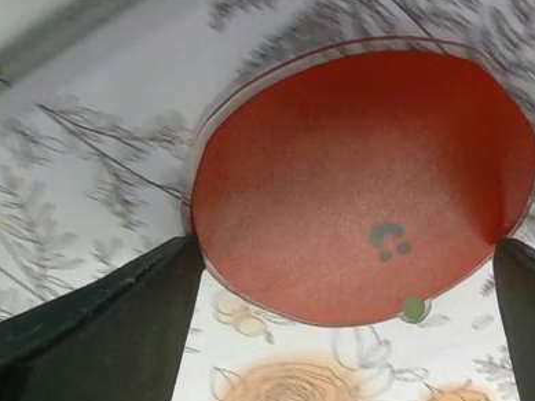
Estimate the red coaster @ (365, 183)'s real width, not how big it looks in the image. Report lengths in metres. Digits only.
0.085
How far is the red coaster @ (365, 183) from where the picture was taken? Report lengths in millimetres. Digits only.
141
